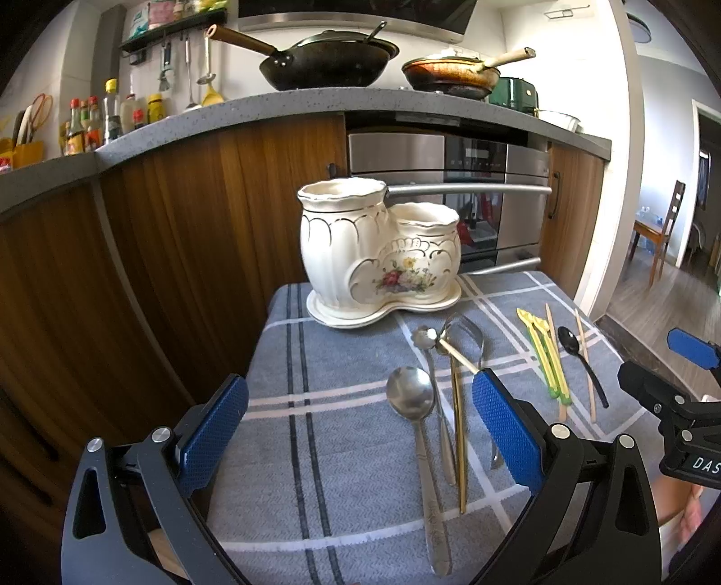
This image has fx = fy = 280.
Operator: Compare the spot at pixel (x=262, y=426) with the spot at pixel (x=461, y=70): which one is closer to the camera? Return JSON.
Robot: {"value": "spot at pixel (x=262, y=426)"}
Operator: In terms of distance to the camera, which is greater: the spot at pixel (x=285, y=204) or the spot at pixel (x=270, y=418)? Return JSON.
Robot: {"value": "spot at pixel (x=285, y=204)"}
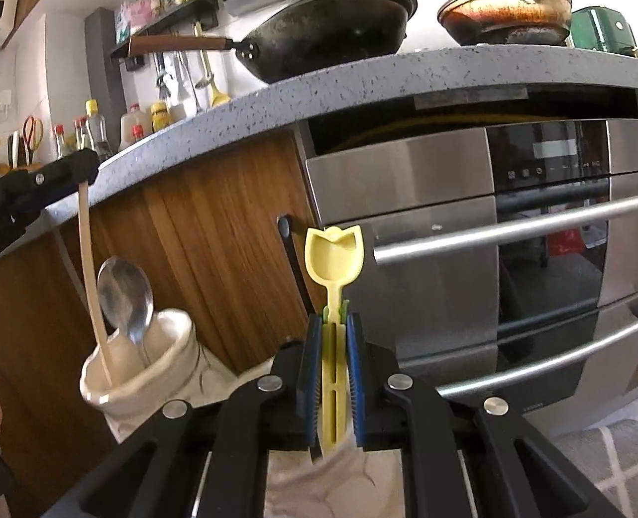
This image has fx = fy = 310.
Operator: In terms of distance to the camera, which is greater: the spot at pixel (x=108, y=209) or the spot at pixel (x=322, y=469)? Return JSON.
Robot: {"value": "spot at pixel (x=108, y=209)"}
